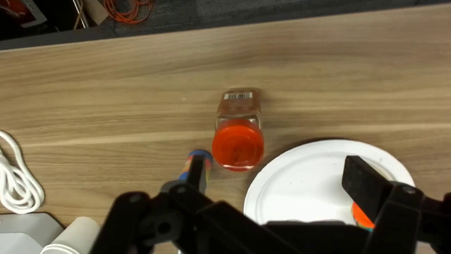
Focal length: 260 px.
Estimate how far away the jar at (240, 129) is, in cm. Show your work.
Physical size: about 3.7 cm
Edges: (216, 129), (260, 129)
Apparent size = 260 - 216 = 44 px
Depth = focal length * physical size / apparent size = 260 * 3.7 / 44 = 21.9 cm
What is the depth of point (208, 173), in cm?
32.4
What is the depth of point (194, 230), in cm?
9.8
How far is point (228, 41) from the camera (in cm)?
28.0
